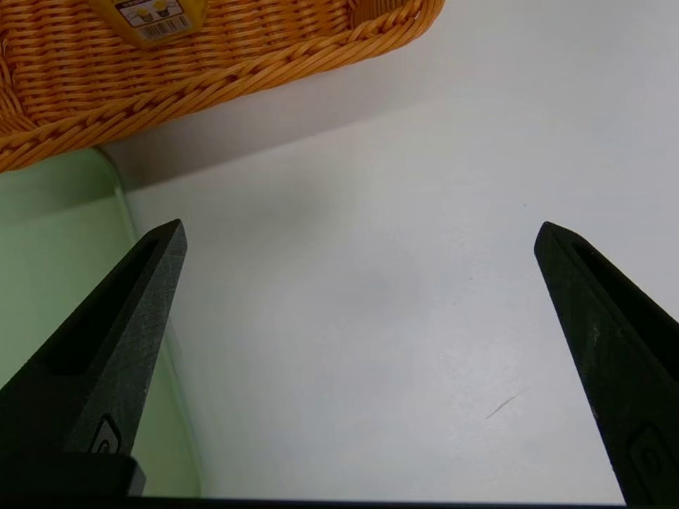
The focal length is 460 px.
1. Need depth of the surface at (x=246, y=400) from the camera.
30.1 centimeters
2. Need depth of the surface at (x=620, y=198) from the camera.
30.8 centimeters
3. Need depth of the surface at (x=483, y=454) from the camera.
30.3 centimeters
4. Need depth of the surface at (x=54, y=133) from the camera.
21.7 centimeters
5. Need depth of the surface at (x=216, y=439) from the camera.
30.0 centimeters
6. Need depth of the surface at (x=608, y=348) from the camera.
8.6 centimeters
